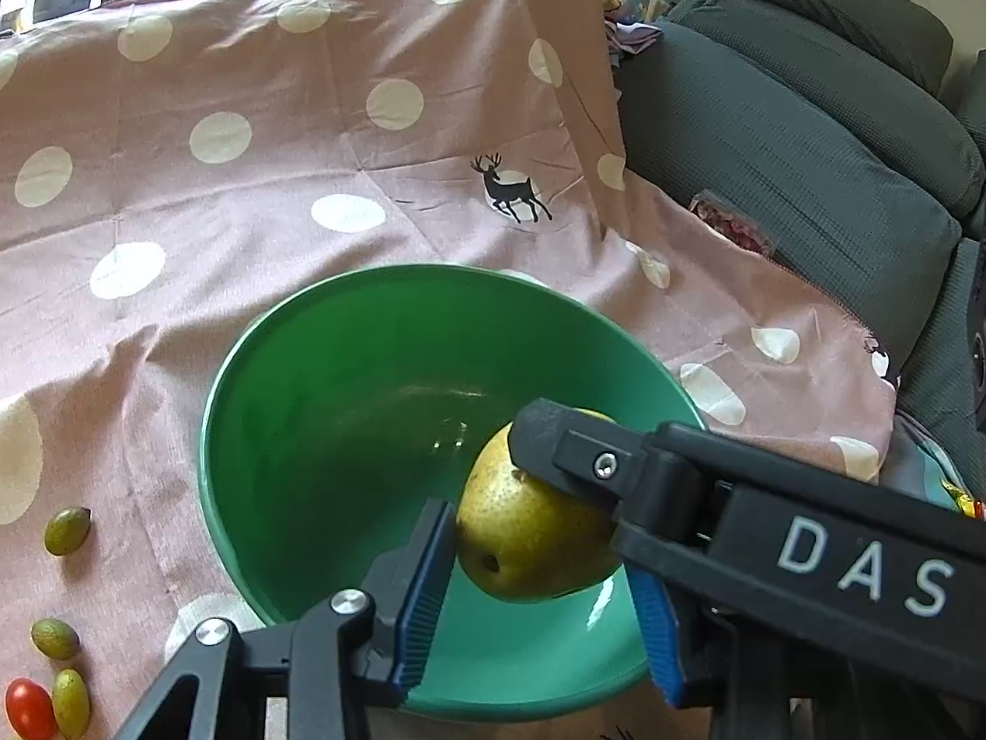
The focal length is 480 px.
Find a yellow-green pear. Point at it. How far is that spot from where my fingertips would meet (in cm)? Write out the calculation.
Where the fingertips would meet: pixel (546, 516), depth ≈ 13.1 cm
Yellow-green pear: pixel (531, 529), depth ≈ 11.0 cm
Ahead = object depth − fingertip depth = 11.0 − 13.1 = -2.1 cm
Right of the fingertips ≈ -0.4 cm
Down from the fingertips ≈ -0.2 cm
Total distance = √(ahead² + right² + down²) = √((-2.1)² + (-0.4)² + (-0.2)²) = 2.1 cm
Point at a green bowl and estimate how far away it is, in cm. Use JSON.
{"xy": [313, 389], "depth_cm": 20.8}
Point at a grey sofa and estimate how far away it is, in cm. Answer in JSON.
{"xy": [818, 179], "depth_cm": 55.0}
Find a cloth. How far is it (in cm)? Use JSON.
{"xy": [235, 141], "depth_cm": 35.0}
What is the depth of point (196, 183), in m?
0.317
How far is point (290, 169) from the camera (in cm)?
37.6
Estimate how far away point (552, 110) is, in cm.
49.4
